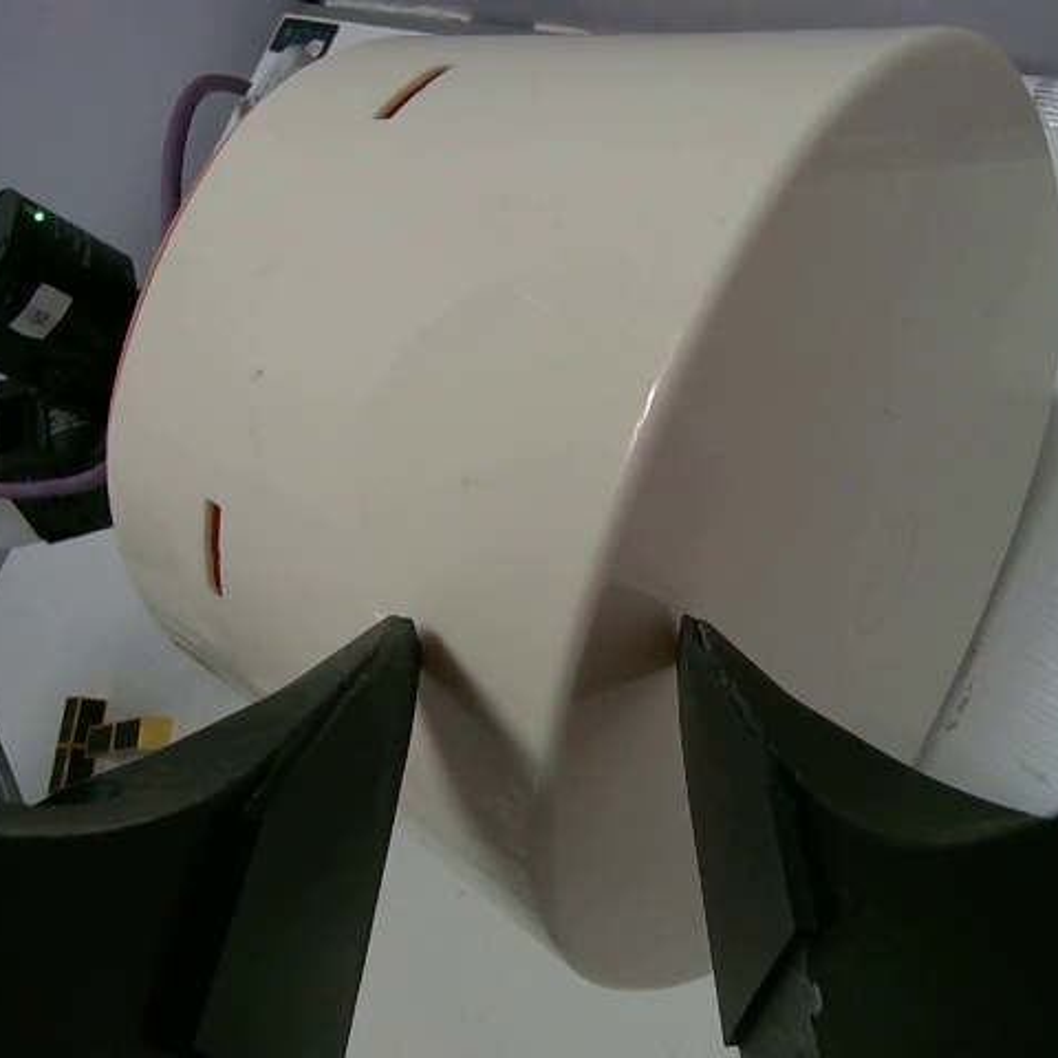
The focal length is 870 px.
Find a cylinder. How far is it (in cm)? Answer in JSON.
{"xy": [543, 347], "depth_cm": 13.5}
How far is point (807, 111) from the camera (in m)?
0.132
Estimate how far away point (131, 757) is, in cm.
61.8
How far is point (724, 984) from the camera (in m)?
0.105
